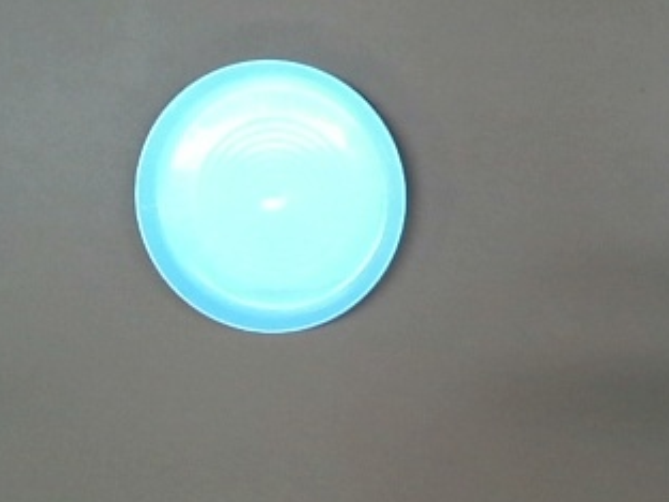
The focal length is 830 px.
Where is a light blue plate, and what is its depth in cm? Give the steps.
Position in the image: (268, 191)
Edge pixels: (270, 60), (270, 332)
Size in the image = 332 − 60 = 272 px
Actual size ≈ 18.5 cm
Distance from the camera = focal length × actual size ÷ size in the image = 830 × 18.5 ÷ 272 = 56.5 cm
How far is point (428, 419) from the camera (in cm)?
59.8
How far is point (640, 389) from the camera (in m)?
0.592
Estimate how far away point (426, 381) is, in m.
0.594
